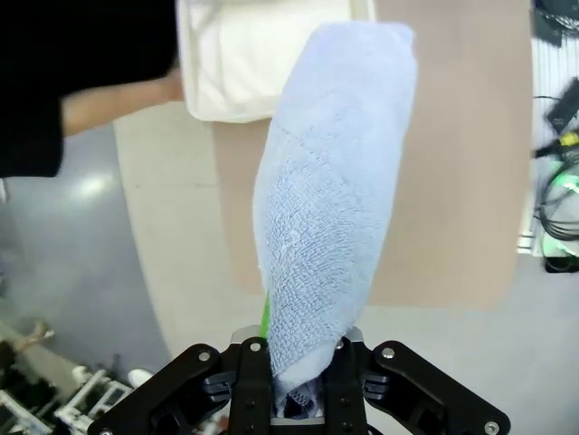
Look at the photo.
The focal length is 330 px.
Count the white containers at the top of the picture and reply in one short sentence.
There is one white container.
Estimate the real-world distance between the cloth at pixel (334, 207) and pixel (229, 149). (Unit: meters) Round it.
0.50
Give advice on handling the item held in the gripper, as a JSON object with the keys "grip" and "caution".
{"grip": "Pinch the fabric firmly between the jaws", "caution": "Move it smoothly so that it doesn't swing or snag on the container"}
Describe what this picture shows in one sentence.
A black robotic gripper holds a light blue towel over a tan and pale surface, while a person in dark clothing reaches toward a white container at the top.
